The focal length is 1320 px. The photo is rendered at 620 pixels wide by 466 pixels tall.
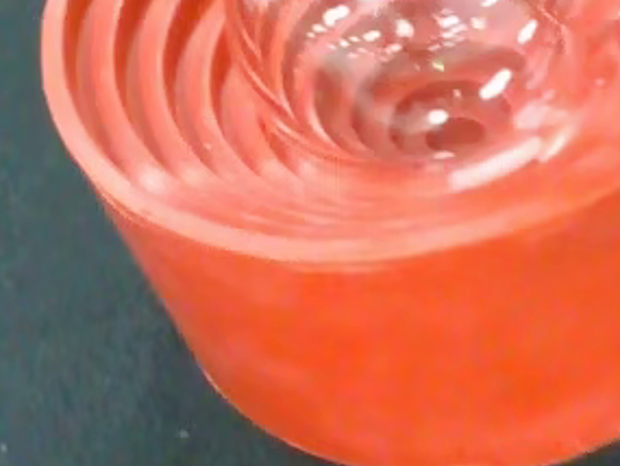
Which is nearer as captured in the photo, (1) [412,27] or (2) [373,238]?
(2) [373,238]

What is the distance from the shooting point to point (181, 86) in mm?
170

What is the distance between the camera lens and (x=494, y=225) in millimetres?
127

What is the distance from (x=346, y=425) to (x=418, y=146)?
0.112 feet

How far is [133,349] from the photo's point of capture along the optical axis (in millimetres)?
193

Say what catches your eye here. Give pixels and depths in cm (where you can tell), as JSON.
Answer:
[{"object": "red ribbed stand", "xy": [479, 308], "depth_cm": 13.5}, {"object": "small clear round-bottom flask", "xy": [425, 33]}]

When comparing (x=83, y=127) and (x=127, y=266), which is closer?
(x=83, y=127)

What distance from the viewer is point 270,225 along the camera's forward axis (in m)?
0.140

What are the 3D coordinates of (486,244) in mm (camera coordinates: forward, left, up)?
(127, -17, -1)

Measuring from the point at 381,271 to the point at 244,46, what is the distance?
0.139 ft

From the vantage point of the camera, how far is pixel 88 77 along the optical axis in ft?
0.531

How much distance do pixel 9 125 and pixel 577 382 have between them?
123 mm

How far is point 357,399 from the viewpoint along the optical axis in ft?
0.495

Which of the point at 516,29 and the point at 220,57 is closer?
the point at 516,29

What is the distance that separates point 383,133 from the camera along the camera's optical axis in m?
0.156

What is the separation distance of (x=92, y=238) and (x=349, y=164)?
0.219ft

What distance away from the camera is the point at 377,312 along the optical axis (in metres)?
0.135

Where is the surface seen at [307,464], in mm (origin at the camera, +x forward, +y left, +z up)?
(172, 0, -30)
